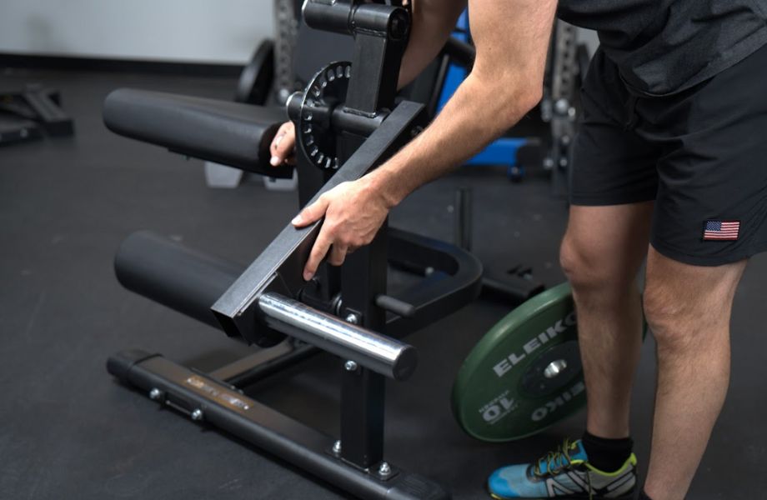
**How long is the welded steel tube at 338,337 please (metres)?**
It measures roughly 0.27 metres.

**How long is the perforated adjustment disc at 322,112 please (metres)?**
It measures roughly 0.20 metres.

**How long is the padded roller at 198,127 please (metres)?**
It measures roughly 0.43 metres.

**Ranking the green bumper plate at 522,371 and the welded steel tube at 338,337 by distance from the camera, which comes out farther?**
The green bumper plate.

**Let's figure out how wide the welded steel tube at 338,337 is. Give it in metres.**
Just about 0.05 metres.

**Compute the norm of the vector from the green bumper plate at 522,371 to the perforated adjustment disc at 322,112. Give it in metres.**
Approximately 0.77 metres.

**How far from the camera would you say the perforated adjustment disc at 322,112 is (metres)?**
The depth is 2.59 metres.

